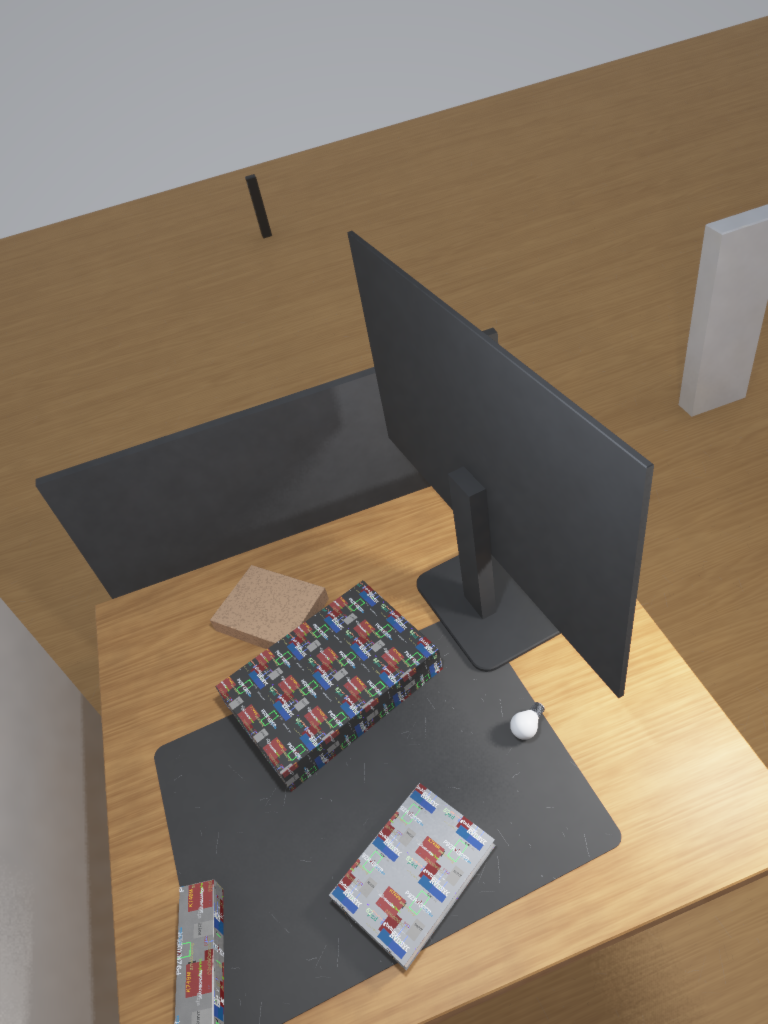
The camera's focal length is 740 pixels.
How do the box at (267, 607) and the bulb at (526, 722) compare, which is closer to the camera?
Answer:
the bulb
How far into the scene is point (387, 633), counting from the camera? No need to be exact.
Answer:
111cm
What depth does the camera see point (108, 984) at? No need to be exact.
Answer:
116cm
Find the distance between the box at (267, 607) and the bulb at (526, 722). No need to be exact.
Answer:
46cm
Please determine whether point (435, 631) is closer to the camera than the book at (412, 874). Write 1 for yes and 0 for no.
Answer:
0
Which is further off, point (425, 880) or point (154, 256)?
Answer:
point (154, 256)
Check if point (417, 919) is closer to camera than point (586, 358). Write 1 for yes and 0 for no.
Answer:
1
